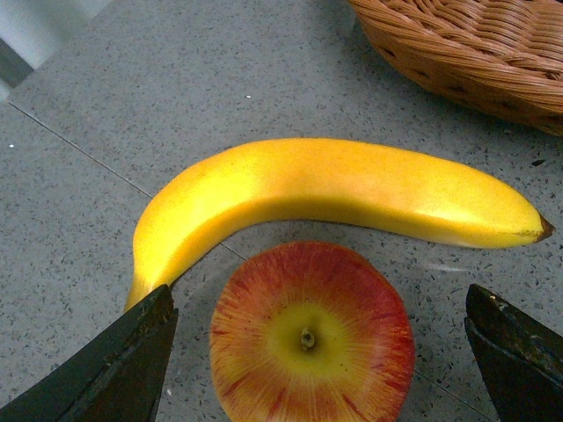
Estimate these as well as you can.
Determine whether the point at [347, 326] is positioned farther from the camera than the banana at [335, 188]. True or false?
false

Find the distance between the point at [338, 380] and the camera. In millimetres, please. A rough figure will do. Just the number.
97

please estimate depth for the point at [486, 127]
In millimetres, please. A rough figure will do. Just the number.
192

What's the distance to the point at [452, 48] from the camera position? In millimetres, please. A rough figure will do. Just the number.
140

